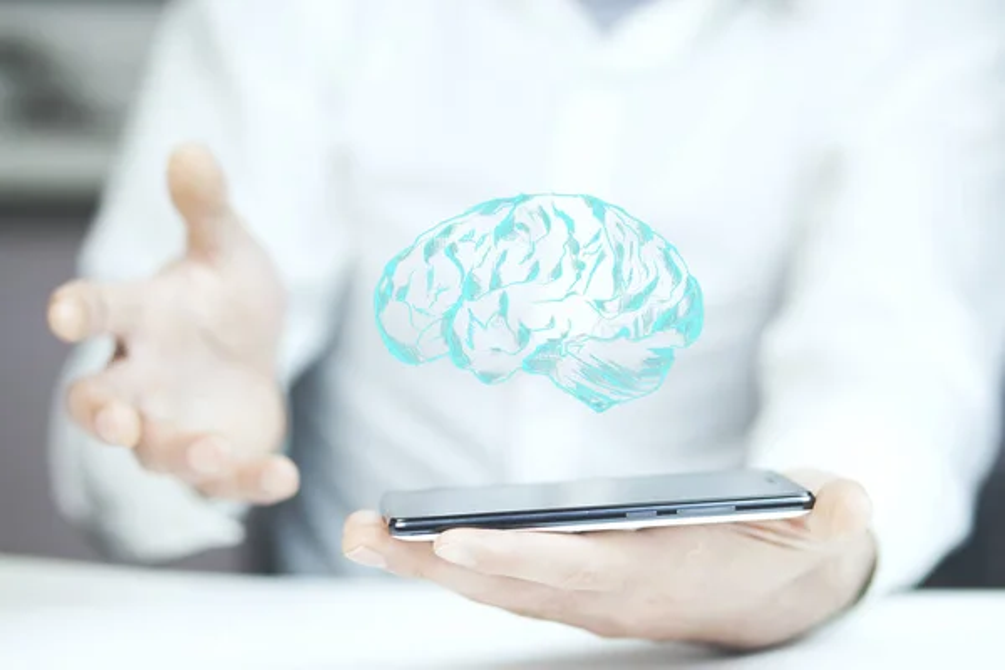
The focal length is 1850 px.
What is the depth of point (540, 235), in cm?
64.9
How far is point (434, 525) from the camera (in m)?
0.611
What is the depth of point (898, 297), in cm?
88.3
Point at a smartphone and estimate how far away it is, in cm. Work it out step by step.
Location: (598, 503)
Opposite edges: (384, 513), (813, 496)
Size in pixels = sqrt((813 - 384)**2 + (513 - 496)**2) = 429 px
True size ~ 14.3 cm
Depth = focal length * true size / size in pixels = 1850 * 14.3 / 429 = 61.7 cm
